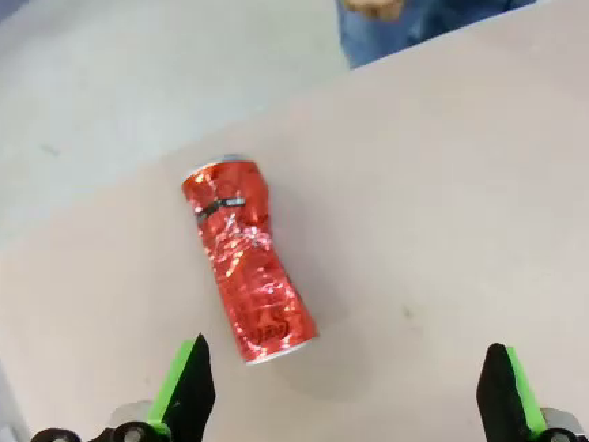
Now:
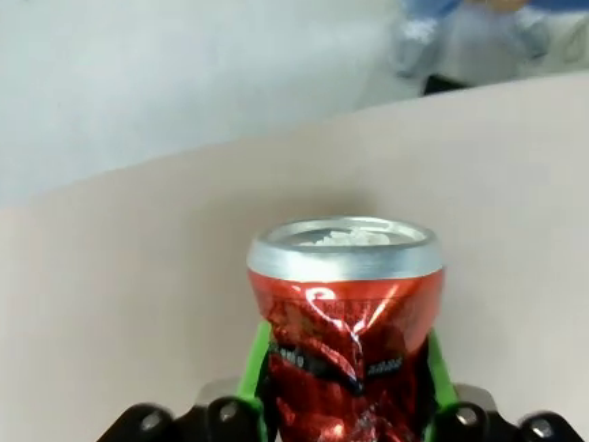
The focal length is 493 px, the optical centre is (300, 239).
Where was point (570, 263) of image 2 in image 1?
[323, 170]
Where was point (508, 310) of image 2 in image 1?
[290, 201]
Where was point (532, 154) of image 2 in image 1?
[287, 123]
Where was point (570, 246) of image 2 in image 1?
[321, 162]
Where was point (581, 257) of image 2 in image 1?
[331, 166]
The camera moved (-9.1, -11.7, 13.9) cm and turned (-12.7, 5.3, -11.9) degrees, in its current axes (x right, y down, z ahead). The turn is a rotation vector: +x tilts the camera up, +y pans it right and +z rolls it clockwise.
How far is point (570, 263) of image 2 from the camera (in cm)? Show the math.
In image 1: (323, 170)
Lens distortion: too large to triangulate
Depth ≈ 15.4 cm
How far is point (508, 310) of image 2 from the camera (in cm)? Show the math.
In image 1: (290, 201)
Lens distortion: too large to triangulate
Depth ≈ 15.4 cm
